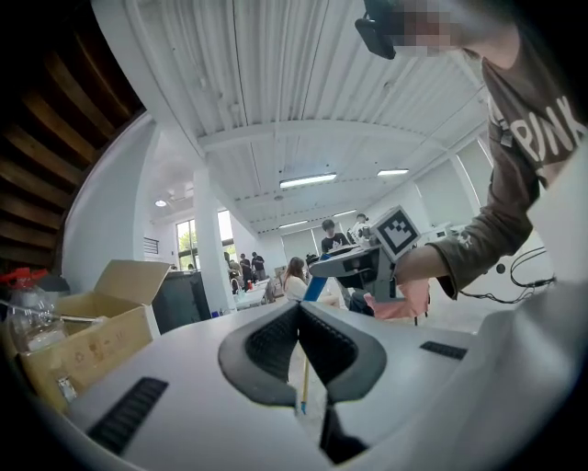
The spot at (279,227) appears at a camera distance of 4.35 meters.
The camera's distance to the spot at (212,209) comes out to 1.55 meters.
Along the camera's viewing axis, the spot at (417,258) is 0.19 meters out.
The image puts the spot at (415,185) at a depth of 3.80 meters.
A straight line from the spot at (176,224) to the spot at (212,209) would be 4.21 meters long.
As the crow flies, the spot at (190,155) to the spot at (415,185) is 6.01 meters.
